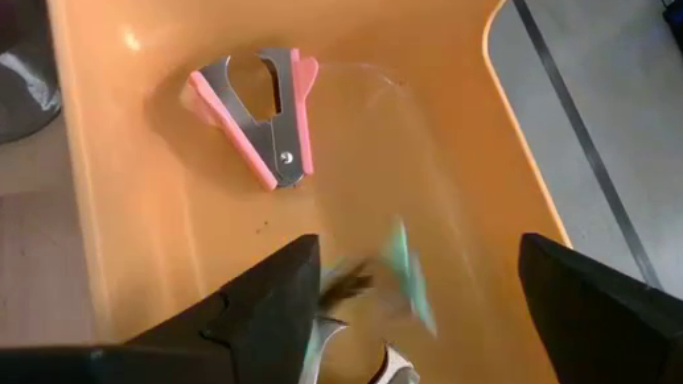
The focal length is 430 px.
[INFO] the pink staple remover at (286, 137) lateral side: left
